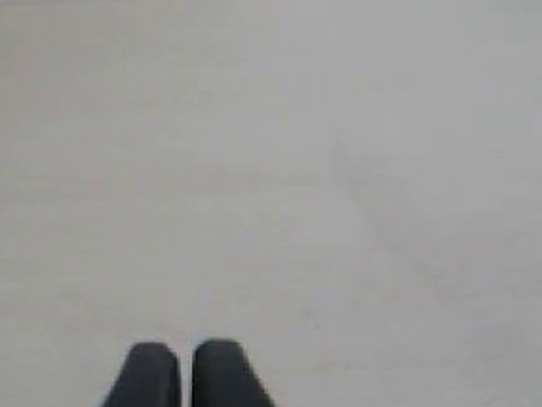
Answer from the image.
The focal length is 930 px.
Work out whether the point at (204, 82) or the point at (210, 250) is the more distant one. the point at (204, 82)
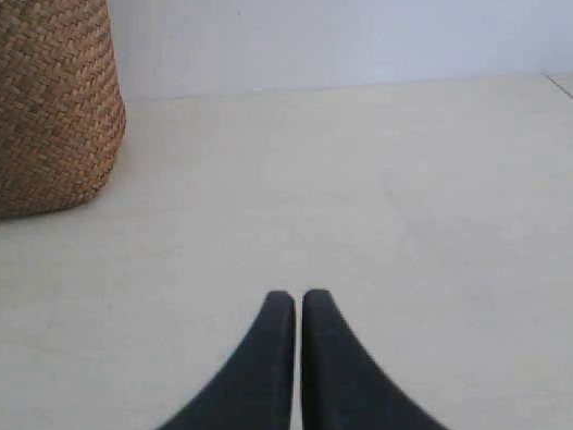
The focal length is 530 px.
Work out whether the basket at (33, 76) or the point at (331, 344) is the more distant one. the basket at (33, 76)
